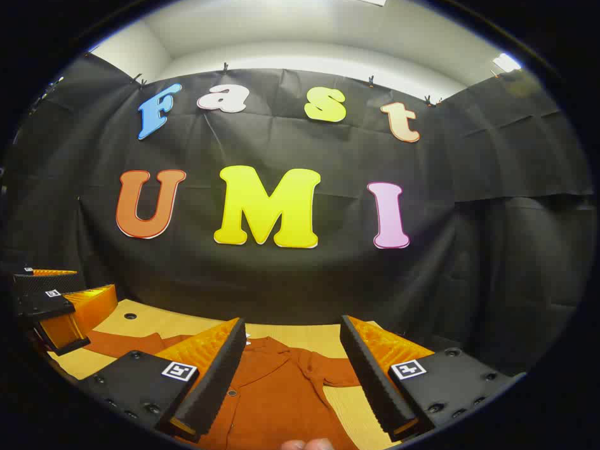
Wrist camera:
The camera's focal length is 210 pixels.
Prompt: What's the camera depth reading for point (447,314)? Roughly is fine.
Response: 717 millimetres.

Prompt: Can the camera see the table right now? (yes/no)
Response: Yes.

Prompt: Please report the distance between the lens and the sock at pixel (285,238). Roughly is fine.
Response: Not found.

